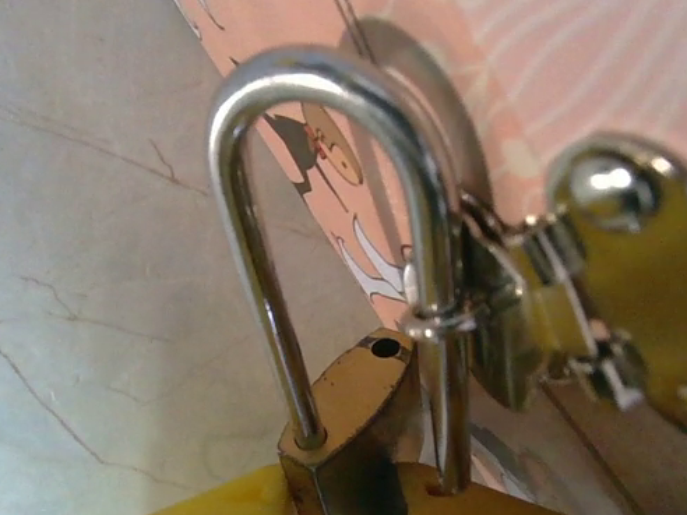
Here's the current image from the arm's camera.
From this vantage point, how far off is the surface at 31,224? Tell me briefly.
Around 8.9 cm.
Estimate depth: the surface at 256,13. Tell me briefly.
Looks like 7.2 cm.
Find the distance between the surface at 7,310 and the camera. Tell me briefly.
Close to 8.8 cm.
